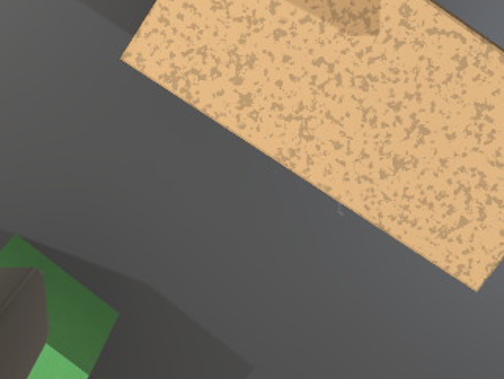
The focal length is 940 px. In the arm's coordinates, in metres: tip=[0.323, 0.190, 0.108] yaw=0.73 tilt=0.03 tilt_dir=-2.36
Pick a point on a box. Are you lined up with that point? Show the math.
Box: pixel (360, 82)
Going straight down, the gripper lands at: (348, 115)
Offset right in the picture ≈ 0.004 m
Offset up in the picture ≈ 0.009 m
Picture right, in the arm's axes = (cos(yaw), sin(yaw)) = (cos(0.73), sin(0.73)) = (0.745, 0.667)
Picture up, in the arm's axes = (-sin(yaw), cos(yaw)) = (-0.667, 0.745)
Move = offset right · picture right + offset up · picture up = 0.004 · (0.745, 0.667) + 0.009 · (-0.667, 0.745) = (-0.003, 0.009) m
New position = tip + move = (0.323, 0.190) + (-0.003, 0.009) = (0.320, 0.199) m
Distance to move = √((-0.003)² + 0.009²) = 0.009 m
Lined up (within 0.02 m)? 0.009 < 0.02, so yes
